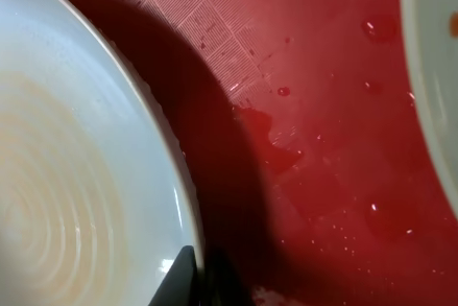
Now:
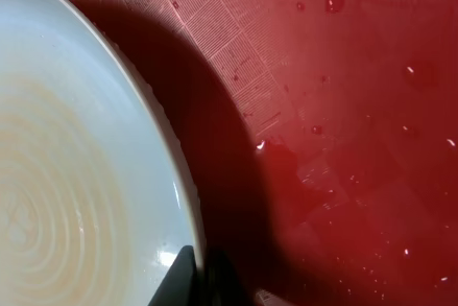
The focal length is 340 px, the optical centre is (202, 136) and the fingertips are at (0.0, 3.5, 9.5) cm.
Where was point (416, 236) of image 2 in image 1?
[382, 191]
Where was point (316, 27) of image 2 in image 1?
out of view
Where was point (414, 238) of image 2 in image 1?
[380, 193]
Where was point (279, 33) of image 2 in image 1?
out of view
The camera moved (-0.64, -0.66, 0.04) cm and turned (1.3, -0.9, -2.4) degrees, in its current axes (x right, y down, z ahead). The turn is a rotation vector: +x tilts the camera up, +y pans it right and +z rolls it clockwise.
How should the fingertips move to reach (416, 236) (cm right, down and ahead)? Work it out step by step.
In image 1: (382, 191)
Lens distortion: small
With the camera's turn undone = (382, 191) rotated by (-1.3, 0.9, 2.4) degrees = (387, 207)
Parallax in x = 387 − 416 = -29 px
Pixels from centre = 387 − 202 = 185 px
Depth = (focal length × move right − pixels from centre × move ahead) ÷ parallax = (340 × (-0.64) − 185 × 0.04) ÷ (-29) = (-217.6 − 7.4) ÷ (-29) = -225 ÷ (-29) = 7.8 cm
Right of the camera = (x − centre x) × depth ÷ focal length = (416 − 202) × 7.8 ÷ 340 = 4.9 cm
Down from the camera = (y − centre y) × depth ÷ focal length = (236 − 136) × 7.8 ÷ 340 = 2.3 cm
Offset = (right, down, depth) − fingertips = (4.9, 2.3, 7.8) − (0.0, 3.5, 9.5) = (4.9, -1.2, -1.7) cm
Between the fingers? maybe
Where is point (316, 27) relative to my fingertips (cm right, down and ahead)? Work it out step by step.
In image 1: out of view, so can't triangulate
Depth ≈ 8.0 cm
Right of the camera = (x − centre x) × depth ÷ focal length = (316 − 202) × 8.0 ÷ 340 = 2.7 cm
Down from the camera = (y − centre y) × depth ÷ focal length = (27 − 136) × 8.0 ÷ 340 = -2.6 cm
Offset = (right, down, depth) − fingertips = (2.7, -2.6, 8.0) − (0.0, 3.5, 9.5) = (2.7, -6.1, -1.5) cm
Between the fingers? no
